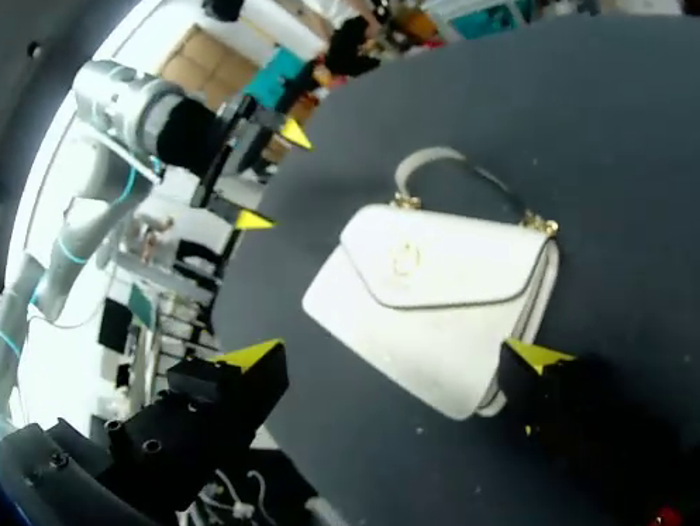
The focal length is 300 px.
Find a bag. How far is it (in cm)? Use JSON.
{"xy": [433, 298], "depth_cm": 19.7}
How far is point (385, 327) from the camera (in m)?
0.214
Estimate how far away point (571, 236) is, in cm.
20.4
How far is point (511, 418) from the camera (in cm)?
17.0
